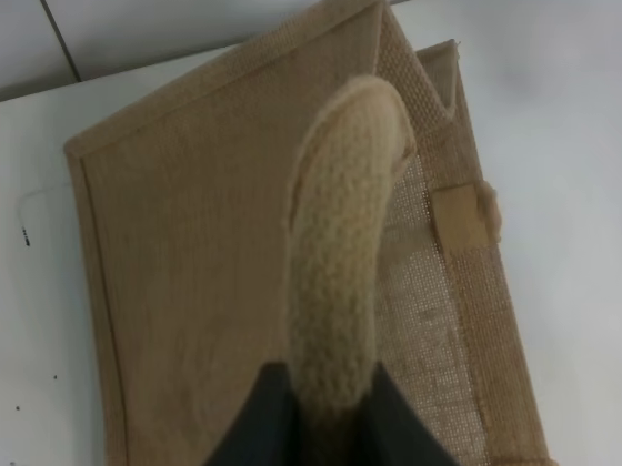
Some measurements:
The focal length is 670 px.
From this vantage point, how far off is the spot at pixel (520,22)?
17.6 inches

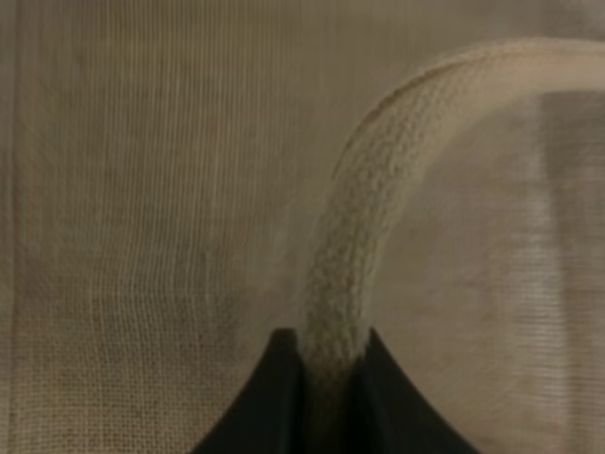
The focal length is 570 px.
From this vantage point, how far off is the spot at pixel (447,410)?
7.6 inches

